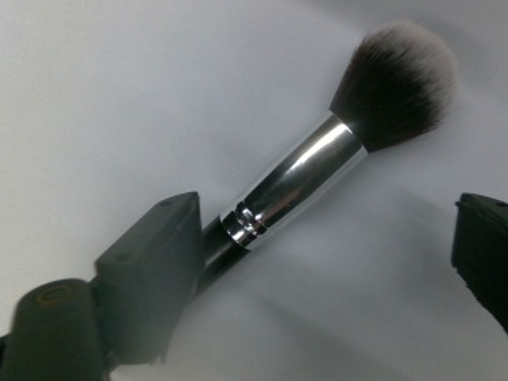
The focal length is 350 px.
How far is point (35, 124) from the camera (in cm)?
13.2
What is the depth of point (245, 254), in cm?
11.8
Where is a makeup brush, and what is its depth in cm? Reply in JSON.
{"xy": [391, 100], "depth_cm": 9.9}
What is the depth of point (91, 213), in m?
0.133
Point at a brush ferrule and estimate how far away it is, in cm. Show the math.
Pixel: (327, 154)
Opposite edges: (231, 235), (352, 132)
Size in pixels = sqrt((352 - 231)^2 + (235 - 132)^2) = 159 px
Actual size: about 5.1 cm
Depth = focal length * actual size / size in pixels = 350 * 5.1 / 159 = 11.2 cm
